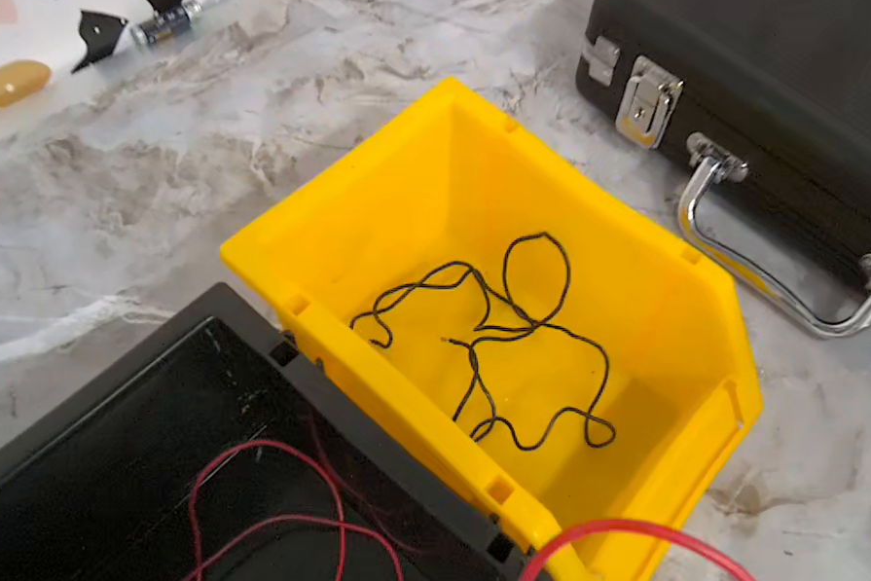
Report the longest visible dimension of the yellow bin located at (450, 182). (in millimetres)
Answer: 188
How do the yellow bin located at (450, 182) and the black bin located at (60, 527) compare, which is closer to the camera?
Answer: black bin
